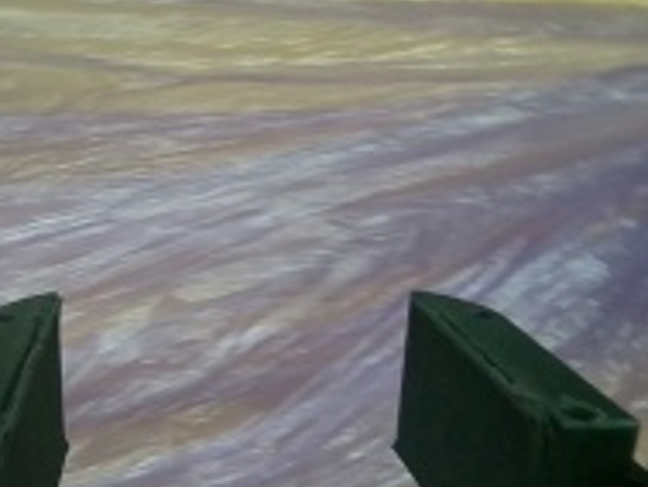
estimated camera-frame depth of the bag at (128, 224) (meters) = 0.184
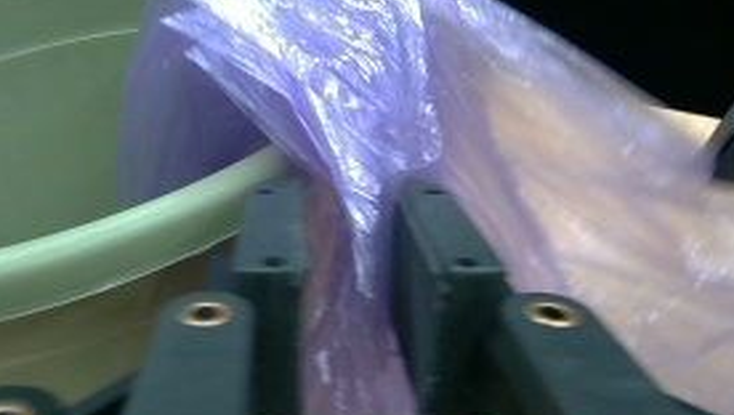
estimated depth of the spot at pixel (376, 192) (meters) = 0.103
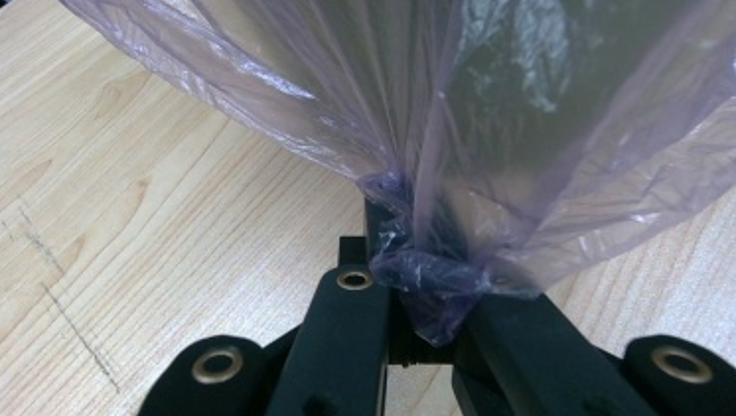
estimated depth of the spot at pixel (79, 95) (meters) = 0.226
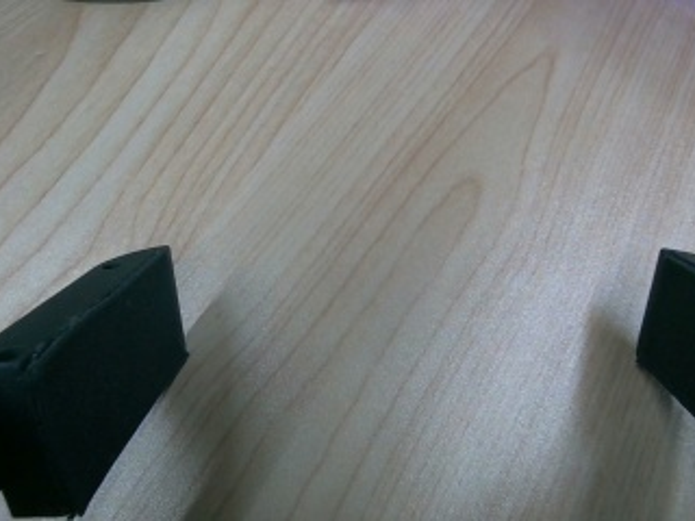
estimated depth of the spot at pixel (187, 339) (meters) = 0.099
